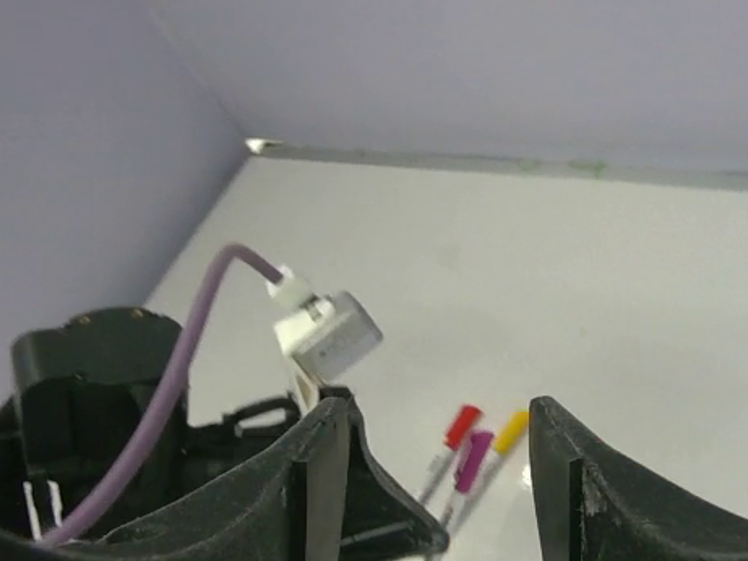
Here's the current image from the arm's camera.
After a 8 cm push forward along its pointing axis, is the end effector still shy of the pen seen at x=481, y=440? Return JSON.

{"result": true}

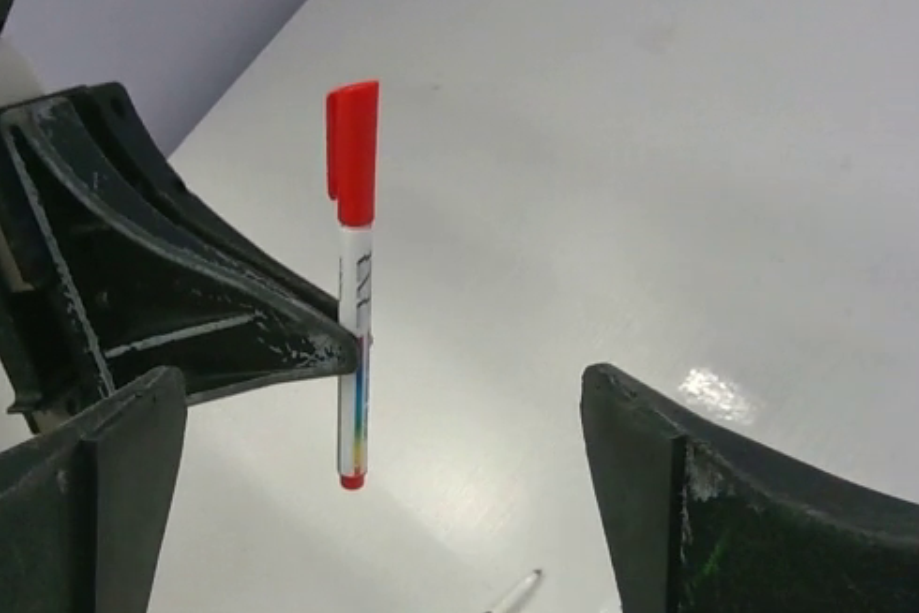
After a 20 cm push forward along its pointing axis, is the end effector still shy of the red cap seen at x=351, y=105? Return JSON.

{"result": false}

